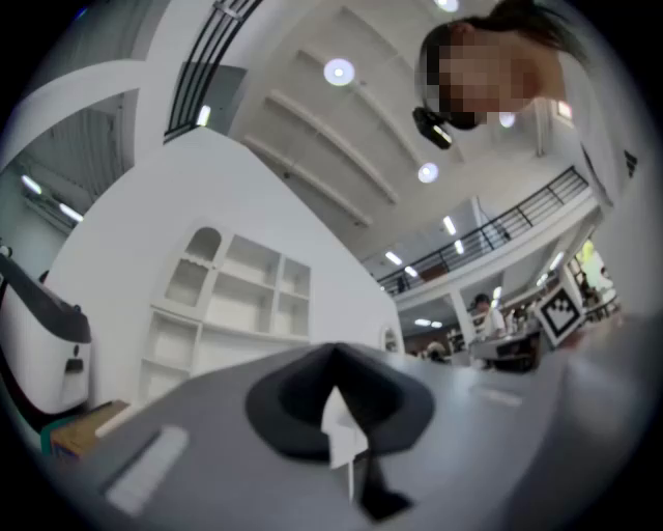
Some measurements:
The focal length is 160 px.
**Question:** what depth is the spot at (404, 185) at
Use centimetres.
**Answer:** 494.9 cm

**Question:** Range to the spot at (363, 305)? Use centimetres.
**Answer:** 203.3 cm

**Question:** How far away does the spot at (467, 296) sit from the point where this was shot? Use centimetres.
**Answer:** 386.1 cm

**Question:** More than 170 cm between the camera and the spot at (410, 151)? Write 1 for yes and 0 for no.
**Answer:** 1

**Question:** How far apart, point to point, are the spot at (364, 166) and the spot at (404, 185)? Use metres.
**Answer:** 1.684 m

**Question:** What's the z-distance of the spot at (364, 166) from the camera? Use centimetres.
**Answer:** 442.9 cm

